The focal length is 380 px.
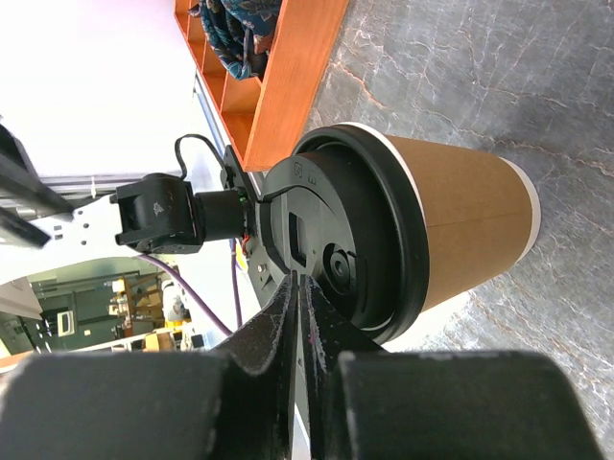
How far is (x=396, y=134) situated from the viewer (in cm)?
24.7

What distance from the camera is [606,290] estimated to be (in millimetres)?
153

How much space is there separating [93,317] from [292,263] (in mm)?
5721

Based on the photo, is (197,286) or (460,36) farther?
(197,286)

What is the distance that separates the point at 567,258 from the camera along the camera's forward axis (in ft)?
0.540

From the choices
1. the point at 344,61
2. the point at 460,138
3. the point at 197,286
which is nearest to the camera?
the point at 460,138

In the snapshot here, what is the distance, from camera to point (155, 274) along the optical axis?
549.1 centimetres

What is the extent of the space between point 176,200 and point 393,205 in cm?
34.0

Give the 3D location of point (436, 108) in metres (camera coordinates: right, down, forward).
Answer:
(0.076, -0.071, 0.217)

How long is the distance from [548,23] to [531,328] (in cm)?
13.9

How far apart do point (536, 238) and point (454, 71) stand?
3.89 inches

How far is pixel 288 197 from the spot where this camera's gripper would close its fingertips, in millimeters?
35

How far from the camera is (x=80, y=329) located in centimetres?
489.6

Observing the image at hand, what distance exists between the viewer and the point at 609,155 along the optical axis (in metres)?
0.146

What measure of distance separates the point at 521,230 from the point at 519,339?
6.4 cm

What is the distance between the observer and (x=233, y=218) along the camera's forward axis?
0.454 meters

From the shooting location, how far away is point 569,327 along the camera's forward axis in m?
0.167

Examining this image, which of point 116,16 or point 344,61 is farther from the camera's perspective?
point 116,16

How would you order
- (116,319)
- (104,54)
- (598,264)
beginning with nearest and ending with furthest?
(598,264) < (104,54) < (116,319)

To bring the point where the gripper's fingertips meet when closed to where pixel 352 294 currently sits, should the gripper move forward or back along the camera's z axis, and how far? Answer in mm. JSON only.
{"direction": "back", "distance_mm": 28}

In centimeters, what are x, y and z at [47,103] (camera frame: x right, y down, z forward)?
(-41.1, -20.3, 59.2)

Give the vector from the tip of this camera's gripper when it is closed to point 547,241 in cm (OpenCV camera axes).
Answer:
(11.3, -1.6, 2.2)

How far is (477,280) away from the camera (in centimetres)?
15.0

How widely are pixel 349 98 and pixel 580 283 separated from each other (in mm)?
196

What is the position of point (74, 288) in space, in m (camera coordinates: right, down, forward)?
(-3.268, 0.822, 5.262)

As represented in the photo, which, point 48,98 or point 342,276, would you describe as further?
point 48,98

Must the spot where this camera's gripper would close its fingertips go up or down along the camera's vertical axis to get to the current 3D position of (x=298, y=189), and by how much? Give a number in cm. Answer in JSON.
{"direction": "up", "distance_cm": 3.6}
